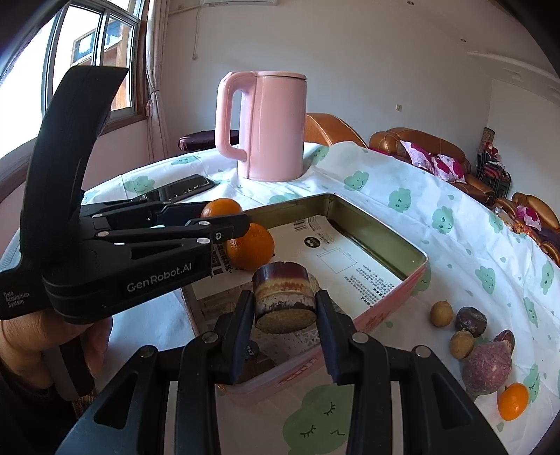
**Question:** What distance separates point 176,209 from point 407,157 (m)?
**Answer:** Roughly 2.6 m in a straight line.

**Question:** which is deeper point 176,209 or point 407,157
**Answer:** Point 407,157 sits farther back.

**Question:** Who is nearer to the camera, point 291,101 or point 425,110?
**Answer:** Point 291,101, it seems.

**Question:** Can you tell me whether point 299,316 or point 392,145 is closer to the camera?
**Answer:** The closer one is point 299,316.

**Question:** Tell me how far into the scene point 380,112 sits, measured from the camera. Give it in m.
**Answer:** 2.2 m.

**Question:** Can you estimate how far point 392,145 is from point 299,316 (m)?
**Answer:** Close to 2.6 m.

**Question:** Compute the norm of the vector from point 380,112 to point 291,101. Give it in m.
**Answer:** About 2.6 m.

